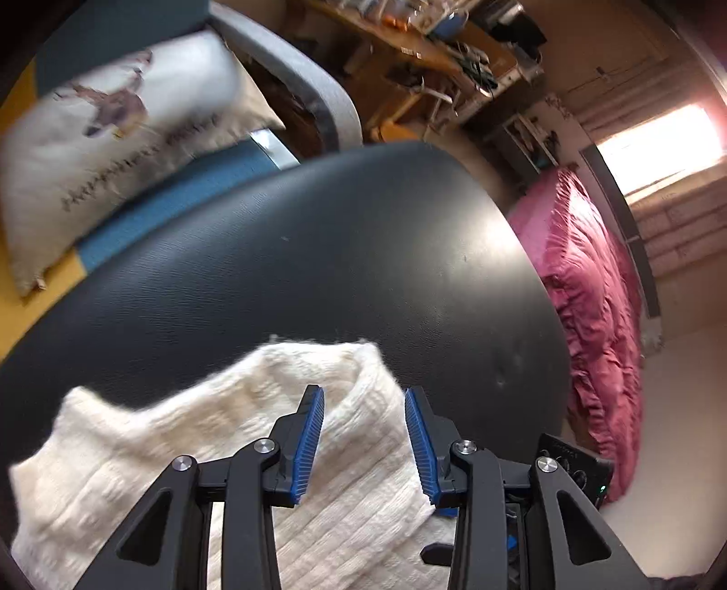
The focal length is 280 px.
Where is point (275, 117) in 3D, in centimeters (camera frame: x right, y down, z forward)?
(-16.8, -36.9, 40.6)

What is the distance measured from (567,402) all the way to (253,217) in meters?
0.564

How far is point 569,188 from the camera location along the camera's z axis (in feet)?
4.154

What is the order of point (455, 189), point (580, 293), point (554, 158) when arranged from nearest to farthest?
point (455, 189)
point (580, 293)
point (554, 158)

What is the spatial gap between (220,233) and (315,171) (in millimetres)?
118

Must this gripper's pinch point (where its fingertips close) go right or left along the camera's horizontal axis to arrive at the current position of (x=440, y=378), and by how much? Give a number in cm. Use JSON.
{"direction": "right", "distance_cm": 7.2}

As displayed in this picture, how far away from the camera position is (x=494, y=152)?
181.5cm

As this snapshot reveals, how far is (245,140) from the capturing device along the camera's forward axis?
40.8cm

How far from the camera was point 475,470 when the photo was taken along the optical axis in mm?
64

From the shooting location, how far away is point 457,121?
1487 millimetres

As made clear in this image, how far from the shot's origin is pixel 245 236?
196mm

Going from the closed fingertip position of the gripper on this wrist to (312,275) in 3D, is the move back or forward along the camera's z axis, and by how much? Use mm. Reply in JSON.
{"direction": "forward", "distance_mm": 87}

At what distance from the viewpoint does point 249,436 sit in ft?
0.481

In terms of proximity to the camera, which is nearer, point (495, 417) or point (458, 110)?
point (495, 417)

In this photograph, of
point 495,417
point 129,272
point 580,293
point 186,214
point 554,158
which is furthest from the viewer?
point 554,158

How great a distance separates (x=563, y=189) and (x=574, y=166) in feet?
2.614

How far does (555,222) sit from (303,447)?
3.940 ft

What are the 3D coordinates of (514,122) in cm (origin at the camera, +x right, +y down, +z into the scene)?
(118.1, -151.8, 157.7)

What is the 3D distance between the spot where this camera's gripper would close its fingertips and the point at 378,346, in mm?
101

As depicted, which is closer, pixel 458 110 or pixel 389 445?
pixel 389 445

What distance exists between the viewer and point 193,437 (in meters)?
0.129

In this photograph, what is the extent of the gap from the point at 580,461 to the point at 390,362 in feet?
0.589

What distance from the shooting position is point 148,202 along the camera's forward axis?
0.304 metres

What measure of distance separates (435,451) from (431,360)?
0.186 m

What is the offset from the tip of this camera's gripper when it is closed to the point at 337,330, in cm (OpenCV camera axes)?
(-2.1, -2.3, 8.5)

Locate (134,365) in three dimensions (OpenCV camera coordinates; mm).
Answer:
(-149, 33, 133)

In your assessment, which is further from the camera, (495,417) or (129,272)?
(495,417)
